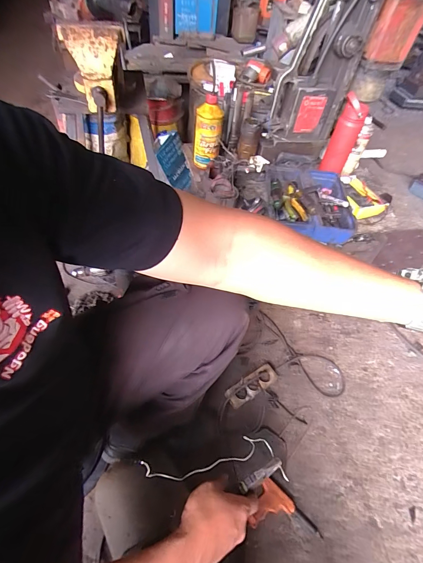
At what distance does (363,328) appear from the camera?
3.527 ft

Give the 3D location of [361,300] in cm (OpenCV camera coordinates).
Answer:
(16.7, 2.1, 33.5)

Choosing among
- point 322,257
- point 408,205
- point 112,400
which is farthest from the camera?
point 408,205

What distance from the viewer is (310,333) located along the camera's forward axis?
1040mm

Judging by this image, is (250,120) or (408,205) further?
(408,205)

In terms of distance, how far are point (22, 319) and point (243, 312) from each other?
1.148ft

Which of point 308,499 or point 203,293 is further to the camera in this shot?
point 308,499

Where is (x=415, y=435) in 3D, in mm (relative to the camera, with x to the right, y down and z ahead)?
(577, 436, 856)

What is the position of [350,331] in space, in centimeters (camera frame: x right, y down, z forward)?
(48.7, 17.6, 106.0)

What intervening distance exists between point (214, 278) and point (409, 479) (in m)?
0.86

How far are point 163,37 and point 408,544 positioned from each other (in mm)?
2339

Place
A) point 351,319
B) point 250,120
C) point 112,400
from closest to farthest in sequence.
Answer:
point 112,400
point 250,120
point 351,319

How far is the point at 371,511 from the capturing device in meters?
0.73

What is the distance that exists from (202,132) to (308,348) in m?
0.78

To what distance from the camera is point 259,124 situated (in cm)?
100.3

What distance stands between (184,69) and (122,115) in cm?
79.7

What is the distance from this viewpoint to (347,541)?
0.69m

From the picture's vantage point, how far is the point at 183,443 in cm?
74.4

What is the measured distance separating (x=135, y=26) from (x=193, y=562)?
9.598 feet

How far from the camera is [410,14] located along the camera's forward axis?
2.740 feet

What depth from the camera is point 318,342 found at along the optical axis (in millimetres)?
1022

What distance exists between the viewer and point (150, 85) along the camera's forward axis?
1.34m

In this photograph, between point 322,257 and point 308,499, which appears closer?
point 322,257
